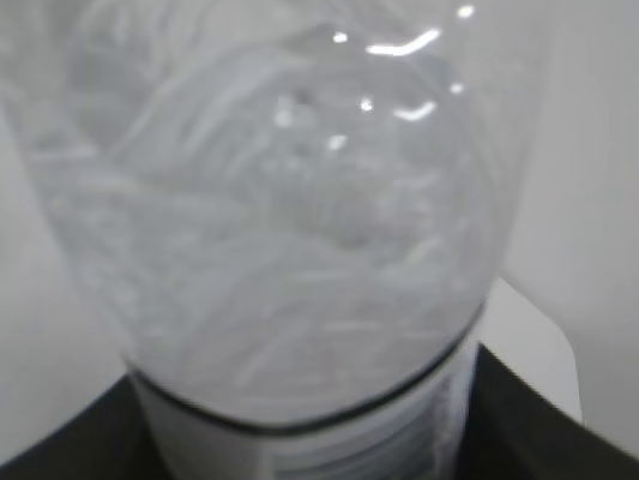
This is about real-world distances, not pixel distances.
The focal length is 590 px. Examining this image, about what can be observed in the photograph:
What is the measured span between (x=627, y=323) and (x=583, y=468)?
534 millimetres

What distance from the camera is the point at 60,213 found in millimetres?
295

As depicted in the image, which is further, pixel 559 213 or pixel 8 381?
pixel 559 213

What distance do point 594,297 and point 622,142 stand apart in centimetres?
15.4

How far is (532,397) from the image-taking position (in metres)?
0.087

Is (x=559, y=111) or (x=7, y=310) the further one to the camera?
(x=559, y=111)

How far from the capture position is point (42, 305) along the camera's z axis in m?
0.266

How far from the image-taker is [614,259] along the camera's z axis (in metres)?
0.507

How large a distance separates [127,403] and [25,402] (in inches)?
7.16

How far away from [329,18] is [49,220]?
0.184 m

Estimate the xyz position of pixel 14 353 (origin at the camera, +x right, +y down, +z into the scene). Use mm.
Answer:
(-126, 47, 247)

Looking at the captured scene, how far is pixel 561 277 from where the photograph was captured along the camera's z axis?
0.535 m

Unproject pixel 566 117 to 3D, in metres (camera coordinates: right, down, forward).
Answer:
(0.189, -0.094, 0.450)

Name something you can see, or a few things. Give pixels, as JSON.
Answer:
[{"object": "clear ribbed bottle", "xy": [282, 215]}]

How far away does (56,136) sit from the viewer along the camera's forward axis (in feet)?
1.025

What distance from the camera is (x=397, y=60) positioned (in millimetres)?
341

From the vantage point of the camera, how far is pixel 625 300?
527 mm

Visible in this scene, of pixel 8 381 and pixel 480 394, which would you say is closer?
pixel 480 394
